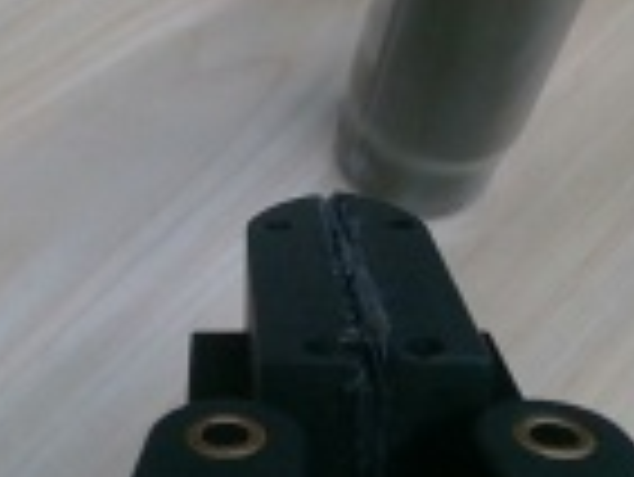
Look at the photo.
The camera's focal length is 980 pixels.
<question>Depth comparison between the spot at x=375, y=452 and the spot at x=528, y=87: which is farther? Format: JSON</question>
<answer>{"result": "spot at x=528, y=87"}</answer>
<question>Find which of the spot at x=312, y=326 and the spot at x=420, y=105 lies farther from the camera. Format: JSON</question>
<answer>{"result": "spot at x=420, y=105"}</answer>
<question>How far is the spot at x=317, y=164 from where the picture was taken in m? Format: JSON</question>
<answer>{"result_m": 0.227}</answer>
